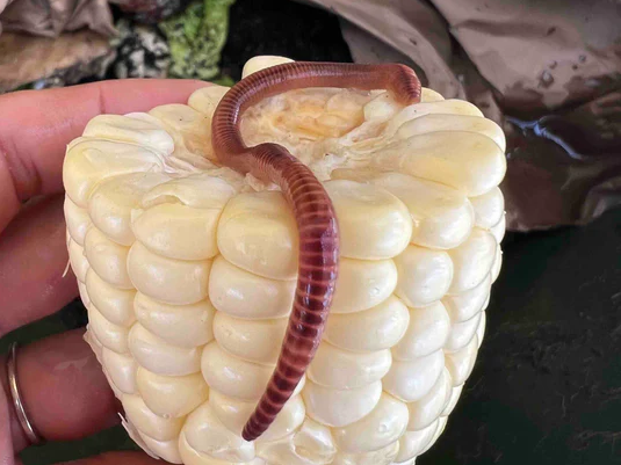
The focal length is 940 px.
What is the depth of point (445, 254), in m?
0.095
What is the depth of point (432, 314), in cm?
9.6
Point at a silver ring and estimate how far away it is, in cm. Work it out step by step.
Pixel: (17, 399)
Edge pixels: (12, 343), (31, 444)
Apparent size = √((31 − 12)² + (444 − 343)²) = 103 px
Physical size ≈ 1.5 cm
Depth = focal length × physical size ÷ apparent size = 940 × 1.5 ÷ 103 = 13.7 cm
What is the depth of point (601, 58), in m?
0.182
